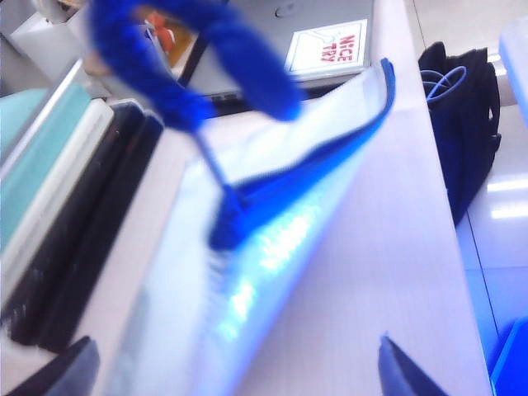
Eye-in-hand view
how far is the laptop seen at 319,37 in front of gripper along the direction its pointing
43.6 centimetres
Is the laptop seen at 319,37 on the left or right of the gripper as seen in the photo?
right
